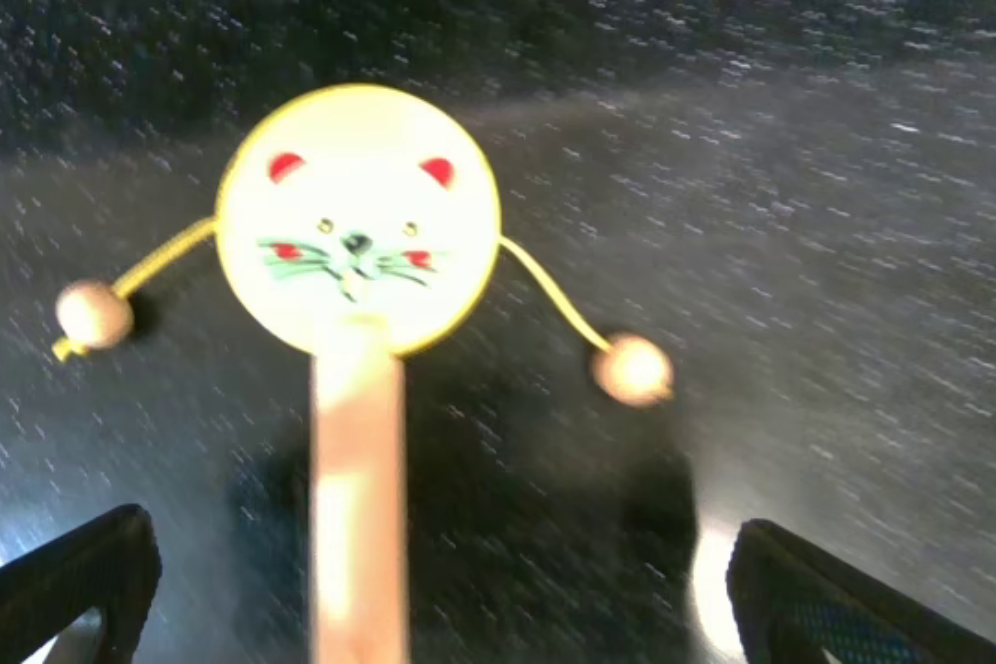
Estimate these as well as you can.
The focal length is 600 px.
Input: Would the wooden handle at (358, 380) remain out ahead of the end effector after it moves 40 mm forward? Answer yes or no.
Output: no
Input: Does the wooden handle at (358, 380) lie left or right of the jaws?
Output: left
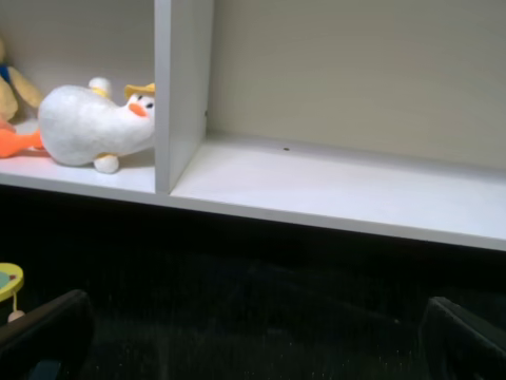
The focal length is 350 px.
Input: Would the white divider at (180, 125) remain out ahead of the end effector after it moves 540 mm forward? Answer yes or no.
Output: no
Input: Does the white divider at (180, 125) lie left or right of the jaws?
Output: left
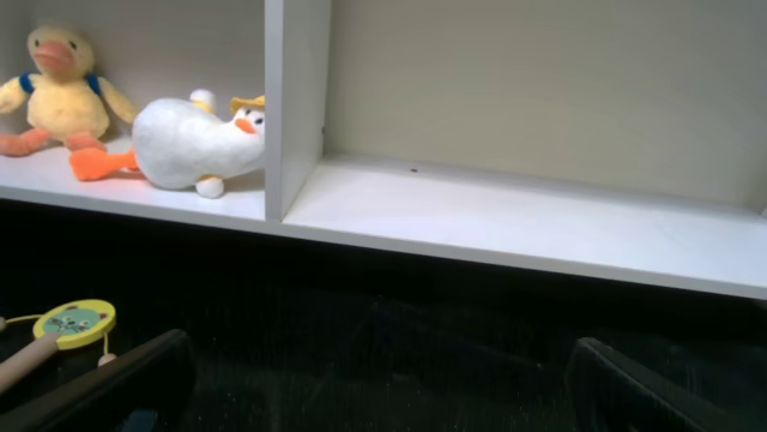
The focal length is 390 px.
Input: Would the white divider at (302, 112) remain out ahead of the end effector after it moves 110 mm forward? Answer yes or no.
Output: yes
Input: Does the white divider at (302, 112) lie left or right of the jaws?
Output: left
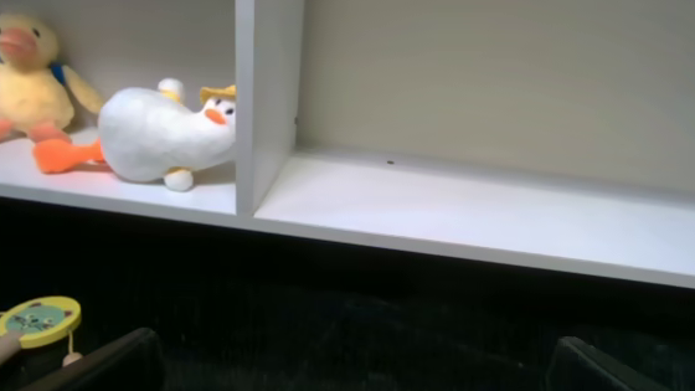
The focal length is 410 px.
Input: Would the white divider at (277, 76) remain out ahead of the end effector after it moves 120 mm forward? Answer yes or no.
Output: yes
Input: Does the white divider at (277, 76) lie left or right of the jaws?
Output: left
